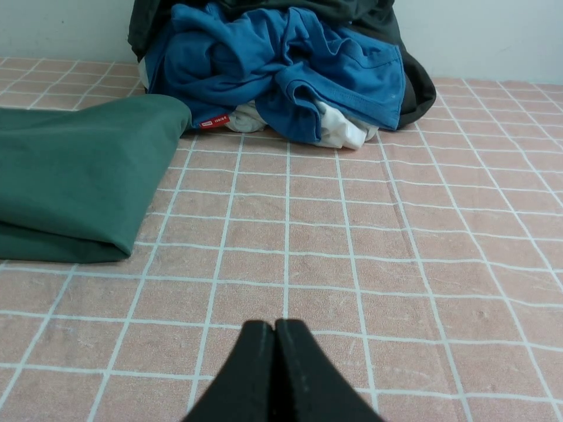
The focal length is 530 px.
**Which is closer to where the photo was taken from, pixel (493,247) or pixel (40,354)?**
pixel (40,354)

**Pixel (298,123) or pixel (244,200), farther from camera?**
pixel (298,123)

**Pixel (24,50) to pixel (244,200), how far (centimeters)? Leave out the unit.**
47.1

**From the camera, how far is pixel (24,50) (centimeters)? Leave out the unit.**
73.0

